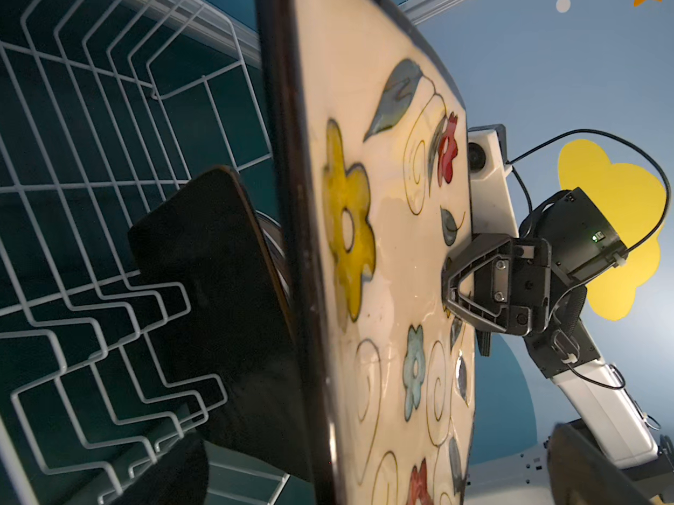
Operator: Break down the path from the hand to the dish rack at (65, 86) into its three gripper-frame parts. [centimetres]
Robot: left: 27.6 cm, then up: 5.4 cm, then forward: 29.2 cm
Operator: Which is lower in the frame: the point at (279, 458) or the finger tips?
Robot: the point at (279, 458)
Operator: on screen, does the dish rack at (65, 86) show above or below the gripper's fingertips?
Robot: above
